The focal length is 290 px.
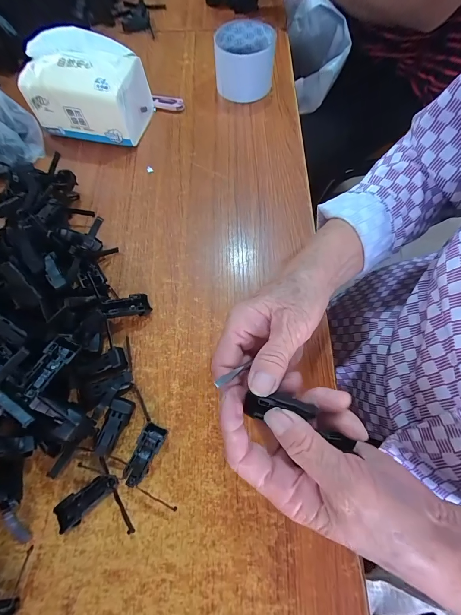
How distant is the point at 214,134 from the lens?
0.412 meters

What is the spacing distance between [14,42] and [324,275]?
59.1 cm

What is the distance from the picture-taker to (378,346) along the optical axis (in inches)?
12.16

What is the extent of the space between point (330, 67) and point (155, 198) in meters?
0.488

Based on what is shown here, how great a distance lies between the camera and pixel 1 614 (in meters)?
0.204

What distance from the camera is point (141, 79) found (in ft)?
1.244

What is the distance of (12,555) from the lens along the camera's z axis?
0.755 ft

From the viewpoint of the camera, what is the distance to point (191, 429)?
0.265 meters

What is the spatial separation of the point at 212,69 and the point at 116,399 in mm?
509

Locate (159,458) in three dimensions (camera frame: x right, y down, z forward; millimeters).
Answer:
(-64, 134, 256)

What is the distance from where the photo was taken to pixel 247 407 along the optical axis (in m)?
0.201

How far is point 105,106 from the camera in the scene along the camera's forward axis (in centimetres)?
34.6

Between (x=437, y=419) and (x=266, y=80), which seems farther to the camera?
(x=266, y=80)

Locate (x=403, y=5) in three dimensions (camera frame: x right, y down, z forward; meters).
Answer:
(0.245, -0.426, 0.406)

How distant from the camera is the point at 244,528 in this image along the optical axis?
0.235 m

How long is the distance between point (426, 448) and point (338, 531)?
0.140 meters

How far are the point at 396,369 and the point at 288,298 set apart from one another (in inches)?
5.88

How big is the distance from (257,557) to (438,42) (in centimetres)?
80.5

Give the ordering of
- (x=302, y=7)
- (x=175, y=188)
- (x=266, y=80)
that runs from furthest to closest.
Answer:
(x=302, y=7) → (x=266, y=80) → (x=175, y=188)

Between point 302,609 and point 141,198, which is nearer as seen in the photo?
point 302,609

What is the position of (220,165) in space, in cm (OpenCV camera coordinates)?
(-1.4, -19.0, 38.6)

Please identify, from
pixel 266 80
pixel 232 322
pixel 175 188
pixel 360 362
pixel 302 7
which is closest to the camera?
pixel 232 322

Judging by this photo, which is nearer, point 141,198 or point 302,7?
point 141,198
